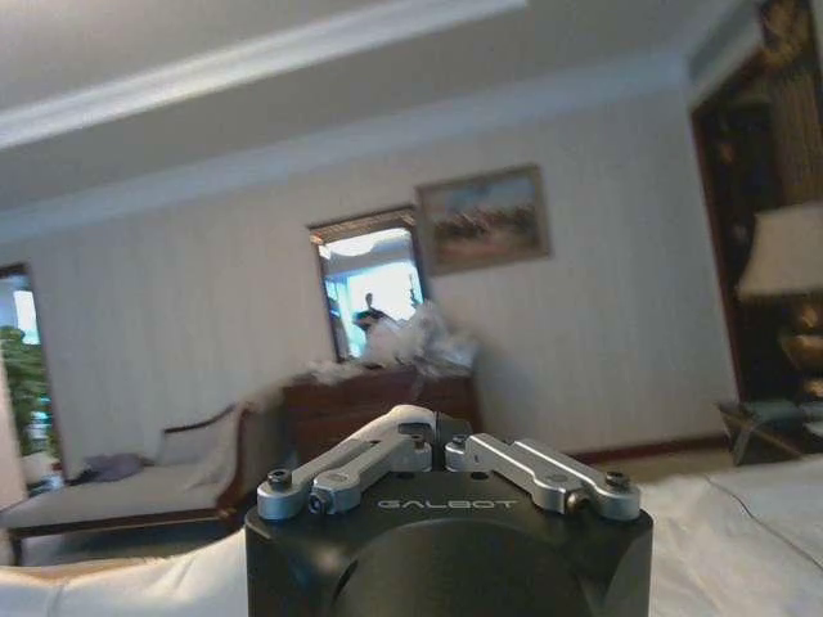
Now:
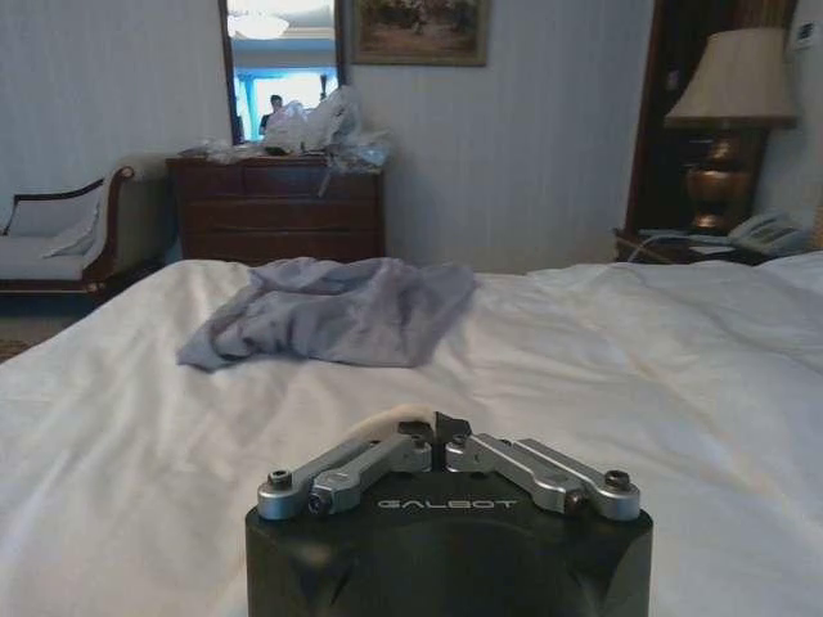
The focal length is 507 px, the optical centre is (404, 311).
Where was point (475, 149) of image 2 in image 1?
[557, 329]
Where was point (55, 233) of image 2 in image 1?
[194, 459]
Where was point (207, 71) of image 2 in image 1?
[311, 304]
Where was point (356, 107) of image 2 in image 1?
[439, 317]
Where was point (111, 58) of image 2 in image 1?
[236, 308]
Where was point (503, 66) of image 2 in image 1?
[568, 253]
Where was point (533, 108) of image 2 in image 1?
[605, 283]
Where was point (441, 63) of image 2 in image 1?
[510, 261]
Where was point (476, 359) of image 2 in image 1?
out of view
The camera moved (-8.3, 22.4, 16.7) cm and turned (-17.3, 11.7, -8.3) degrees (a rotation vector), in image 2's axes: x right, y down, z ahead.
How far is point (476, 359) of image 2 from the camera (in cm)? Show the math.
Same point in image 1: out of view, so can't triangulate
Depth by eye ~ 85.9 cm
